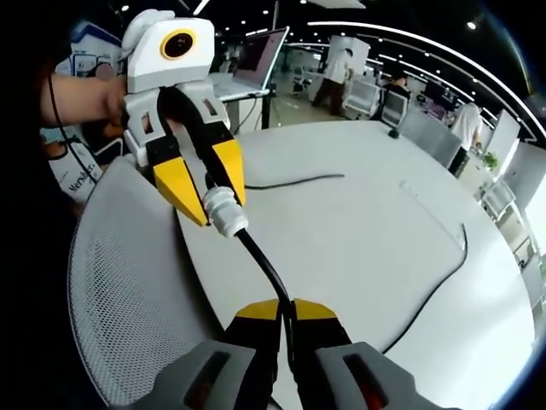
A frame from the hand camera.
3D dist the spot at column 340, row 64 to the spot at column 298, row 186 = 134.1 inches
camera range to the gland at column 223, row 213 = 4.1 inches
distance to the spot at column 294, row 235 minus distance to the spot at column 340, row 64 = -78.6 inches
